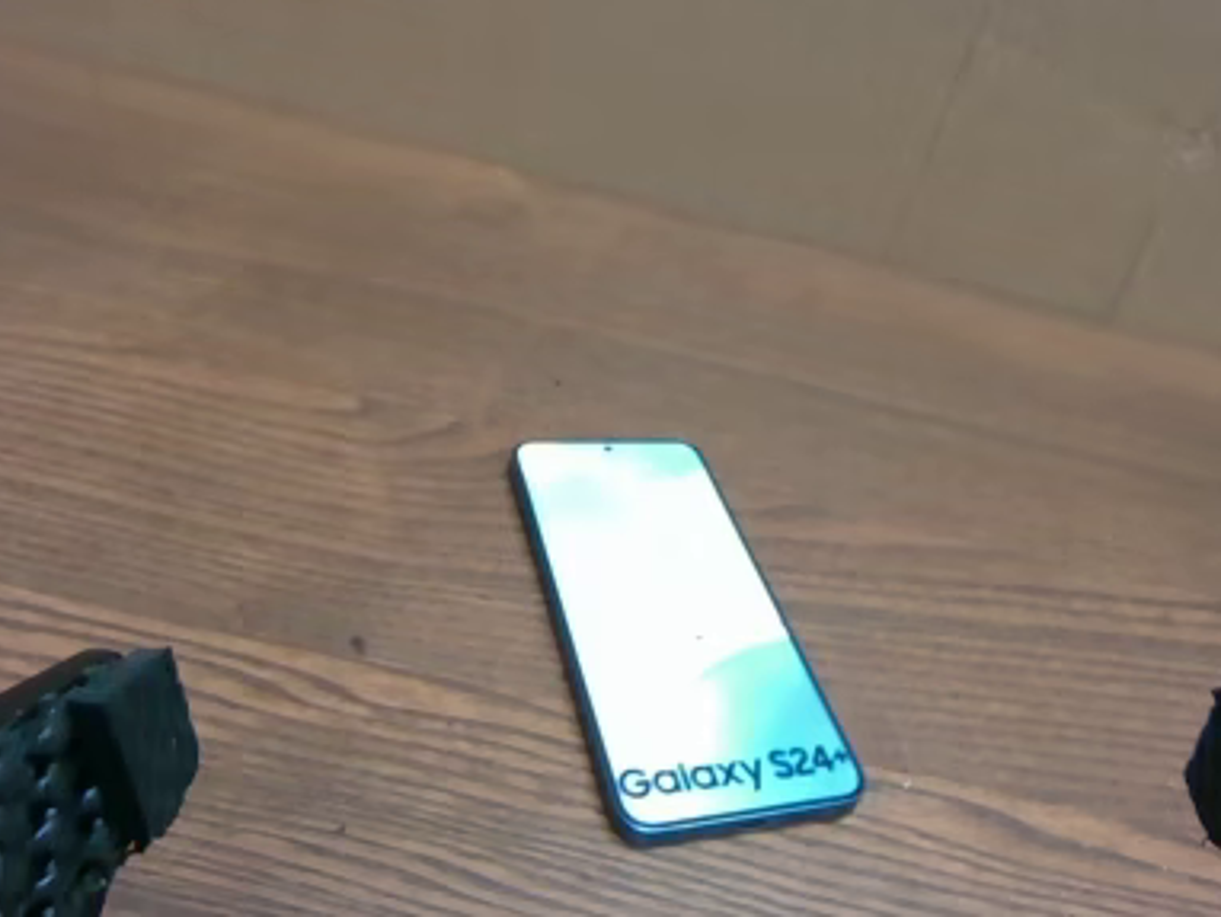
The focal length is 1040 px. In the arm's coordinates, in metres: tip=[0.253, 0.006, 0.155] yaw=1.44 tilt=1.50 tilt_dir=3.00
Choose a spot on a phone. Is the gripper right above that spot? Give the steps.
Phone: pixel (720, 746)
Going straight down, the gripper lands: below the image
Offset right in the image ≈ 0.063 m
Offset up in the image ≈ 0.129 m
Image right, in the arm's axes = (cos(yaw), sin(yaw)) = (cos(1.44), sin(1.44)) = (0.130, 0.991)
Image up, in the arm's axes = (-sin(yaw), cos(yaw)) = (-0.991, 0.130)
Move = offset right · image right + offset up · image up = 0.063 · (0.130, 0.991) + 0.129 · (-0.991, 0.130) = (-0.120, 0.079) m
Target = tip + move = (0.253, 0.006) + (-0.120, 0.079) = (0.133, 0.085) m
Length of the move = √((-0.120)² + 0.079²) = 0.144 m
Lined up (within 0.02 m)? 0.144 ≥ 0.02, so no
